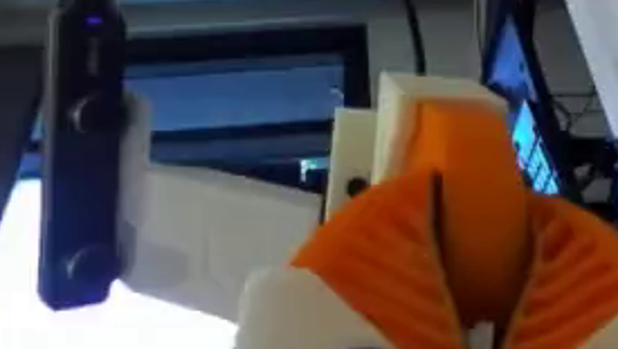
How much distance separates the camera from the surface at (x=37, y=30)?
From the viewpoint of this photo, the surface at (x=37, y=30) is 390 centimetres away.
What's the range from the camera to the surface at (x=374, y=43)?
The estimated depth of the surface at (x=374, y=43) from the camera is 359 centimetres.
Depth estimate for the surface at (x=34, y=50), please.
The distance from the camera to the surface at (x=34, y=50) comes out to 392 centimetres.
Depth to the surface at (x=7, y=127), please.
The camera is separated from the surface at (x=7, y=127) by 361 centimetres.
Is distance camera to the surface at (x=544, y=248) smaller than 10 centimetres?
no
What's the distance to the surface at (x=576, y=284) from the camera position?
The camera is separated from the surface at (x=576, y=284) by 16 centimetres.
